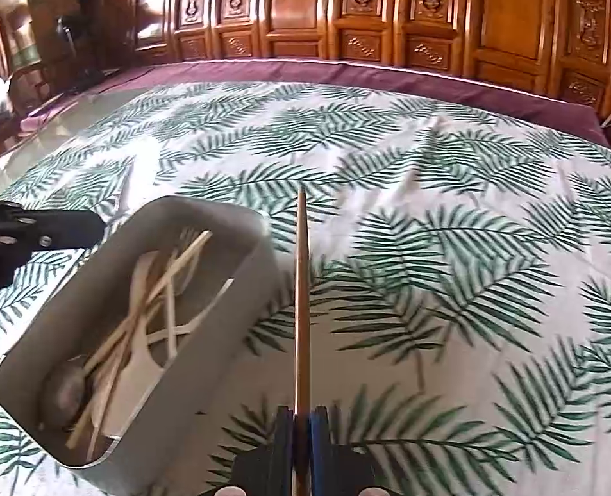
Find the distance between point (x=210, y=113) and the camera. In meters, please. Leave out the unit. 0.607
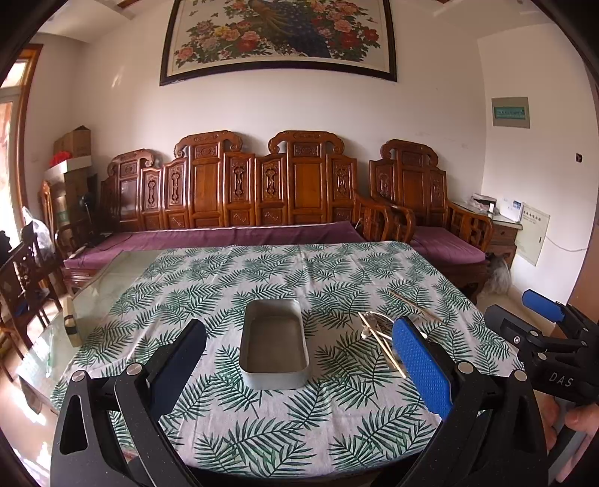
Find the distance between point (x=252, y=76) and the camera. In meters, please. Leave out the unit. 1.252
